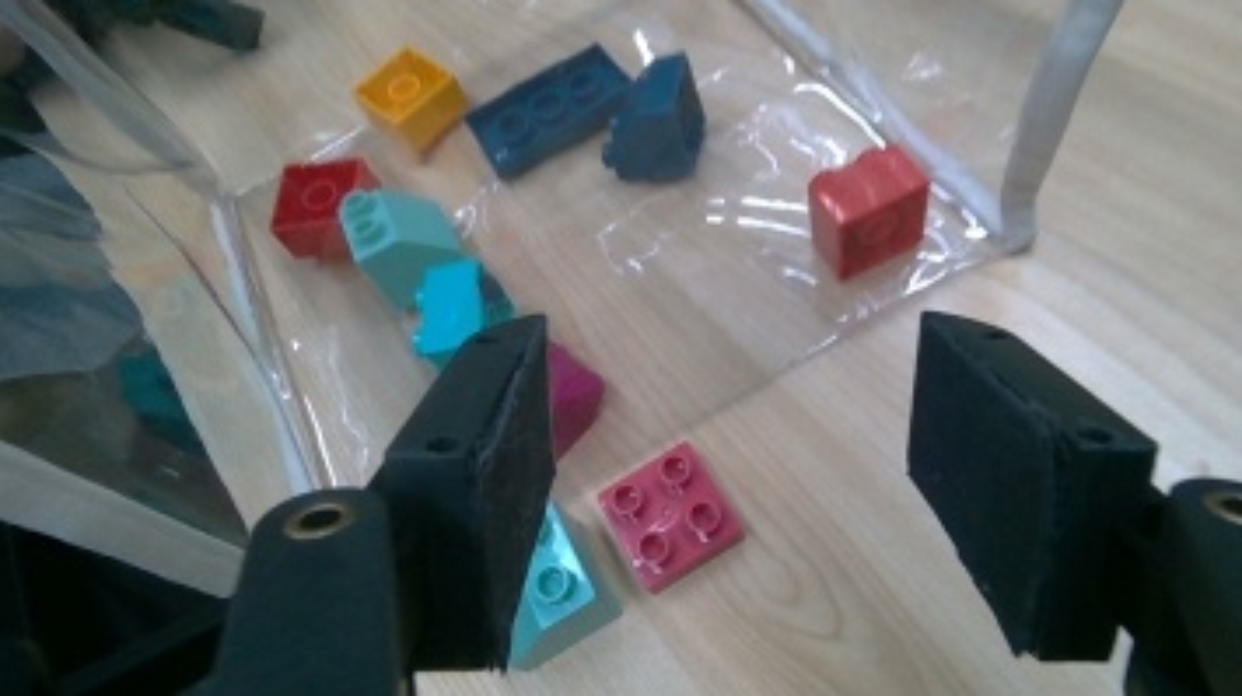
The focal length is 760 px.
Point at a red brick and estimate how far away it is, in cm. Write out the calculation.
Location: (872, 208)
Edge pixels: (814, 237), (930, 179)
Size in pixels = √((930 − 814)² + (237 − 179)²) = 130 px
Physical size ≈ 3.9 cm
Depth = focal length × physical size ÷ size in pixels = 760 × 3.9 ÷ 130 = 22.8 cm
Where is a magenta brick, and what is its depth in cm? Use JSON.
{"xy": [575, 396], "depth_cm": 22.7}
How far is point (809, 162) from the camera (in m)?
0.277
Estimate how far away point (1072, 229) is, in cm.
24.6
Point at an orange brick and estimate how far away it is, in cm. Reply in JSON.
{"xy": [407, 92], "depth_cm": 30.6}
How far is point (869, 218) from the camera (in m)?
0.227
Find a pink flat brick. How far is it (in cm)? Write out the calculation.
Location: (676, 515)
Edge pixels: (637, 465), (697, 564)
Size in pixels = √((697 − 637)² + (564 − 465)²) = 116 px
Physical size ≈ 3.3 cm
Depth = focal length × physical size ÷ size in pixels = 760 × 3.3 ÷ 116 = 21.6 cm
